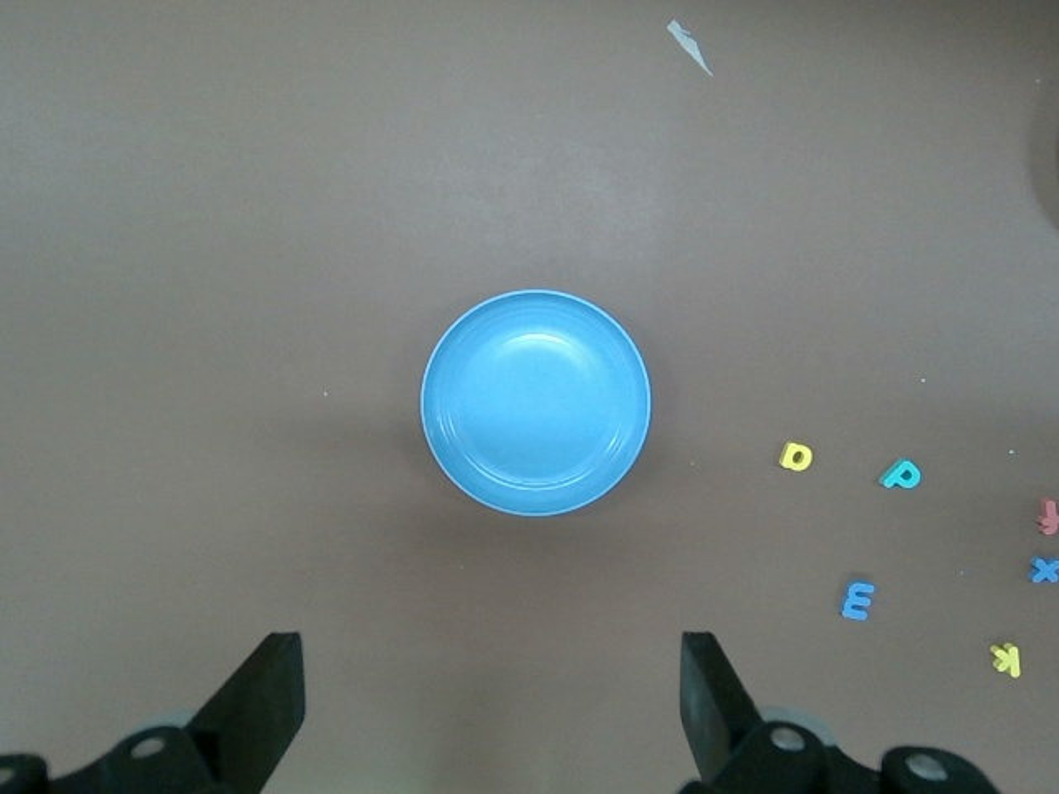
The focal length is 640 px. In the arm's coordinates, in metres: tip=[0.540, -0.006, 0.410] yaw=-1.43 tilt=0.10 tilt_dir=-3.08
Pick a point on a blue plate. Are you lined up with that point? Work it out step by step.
Blue plate: at (535, 404)
Going straight down, the gripper lands at: (526, 386)
Offset right in the picture ≈ 0.007 m
Offset up in the picture ≈ -0.016 m
Picture right, in the arm's axes = (cos(yaw), sin(yaw)) = (cos(-1.43), sin(-1.43)) = (0.140, -0.990)
Picture up, in the arm's axes = (-sin(yaw), cos(yaw)) = (0.990, 0.140)
Move = offset right × picture right + offset up × picture up = 0.007 × (0.140, -0.990) + (-0.016) × (0.990, 0.140) = (-0.015, -0.009) m
Target = tip + move = (0.540, -0.006) + (-0.015, -0.009) = (0.525, -0.015) m
Distance to move = √((-0.015)² + (-0.009)²) = 0.017 m
Lined up (within 0.02 m)? 0.017 < 0.02, so yes
